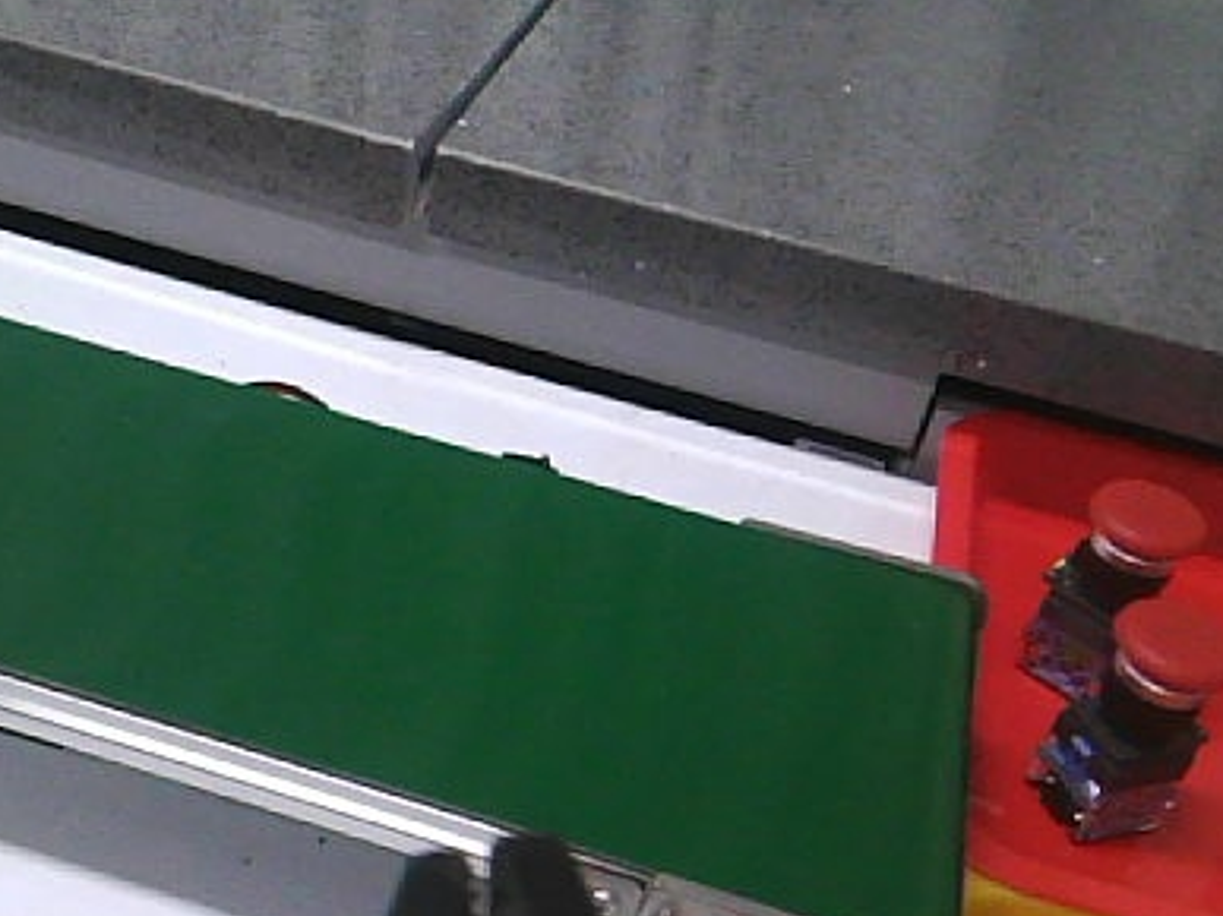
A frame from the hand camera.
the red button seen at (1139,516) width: 1.4 in.
